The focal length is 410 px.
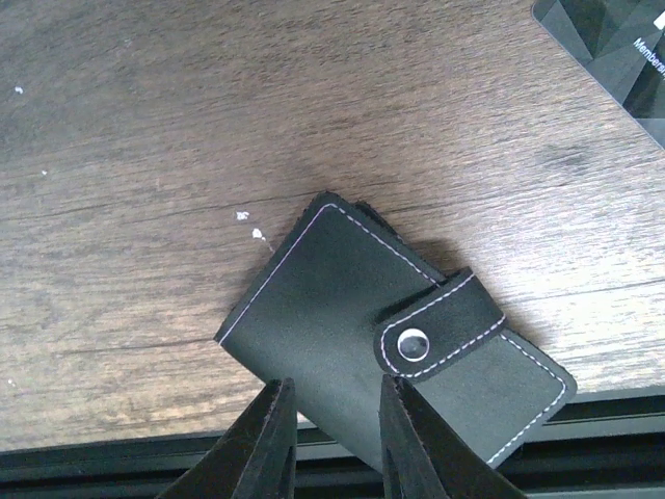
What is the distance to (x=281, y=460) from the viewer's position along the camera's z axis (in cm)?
7.7

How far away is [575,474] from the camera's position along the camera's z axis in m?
0.162

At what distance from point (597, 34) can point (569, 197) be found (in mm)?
48

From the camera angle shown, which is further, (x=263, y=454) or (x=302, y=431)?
(x=302, y=431)

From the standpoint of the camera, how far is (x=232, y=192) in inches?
5.79

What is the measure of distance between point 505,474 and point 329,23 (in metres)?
0.183

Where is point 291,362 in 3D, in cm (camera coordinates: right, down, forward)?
(-1.6, 3.7, 14.0)

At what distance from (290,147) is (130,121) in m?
0.059

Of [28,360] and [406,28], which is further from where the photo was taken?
[28,360]

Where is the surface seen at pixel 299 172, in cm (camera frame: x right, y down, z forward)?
(-1.3, -2.8, 14.2)

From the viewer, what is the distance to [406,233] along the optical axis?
0.469ft

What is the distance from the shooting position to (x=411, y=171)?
5.37 inches

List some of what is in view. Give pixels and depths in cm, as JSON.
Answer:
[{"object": "card holder", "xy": [343, 303], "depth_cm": 13.1}]

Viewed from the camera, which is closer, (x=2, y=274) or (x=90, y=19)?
(x=90, y=19)

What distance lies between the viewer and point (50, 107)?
0.147m

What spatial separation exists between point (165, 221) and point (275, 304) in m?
0.057

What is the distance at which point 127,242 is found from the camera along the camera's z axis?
15.9 cm

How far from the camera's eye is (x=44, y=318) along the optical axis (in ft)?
0.576
